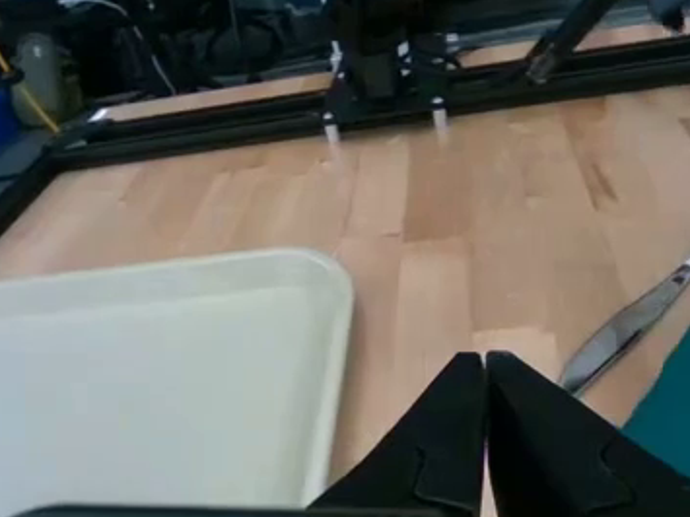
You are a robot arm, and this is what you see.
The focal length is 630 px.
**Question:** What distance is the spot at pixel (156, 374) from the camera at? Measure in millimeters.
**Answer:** 408

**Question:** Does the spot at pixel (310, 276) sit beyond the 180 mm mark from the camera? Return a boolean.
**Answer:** True

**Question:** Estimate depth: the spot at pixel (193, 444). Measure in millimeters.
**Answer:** 353

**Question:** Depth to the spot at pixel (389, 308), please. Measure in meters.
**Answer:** 0.412

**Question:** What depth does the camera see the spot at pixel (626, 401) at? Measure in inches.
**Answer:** 12.1

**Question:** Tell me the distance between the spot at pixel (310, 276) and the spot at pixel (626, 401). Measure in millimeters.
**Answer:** 219

